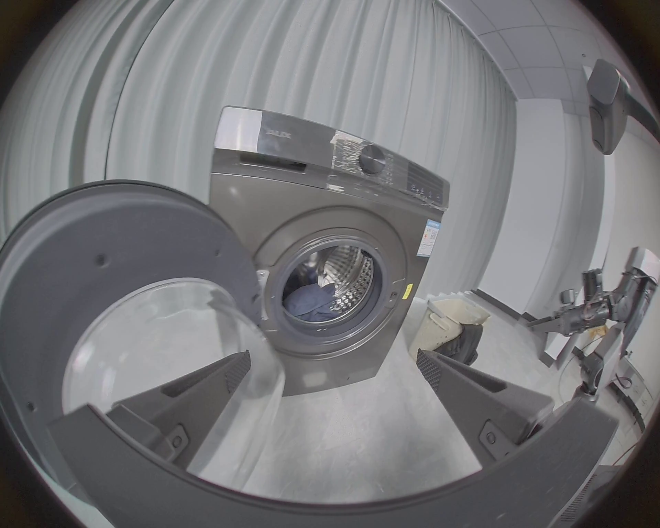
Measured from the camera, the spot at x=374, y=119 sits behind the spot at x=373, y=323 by 27 cm.
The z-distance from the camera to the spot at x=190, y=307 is 16 cm.
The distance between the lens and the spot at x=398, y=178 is 36 cm.
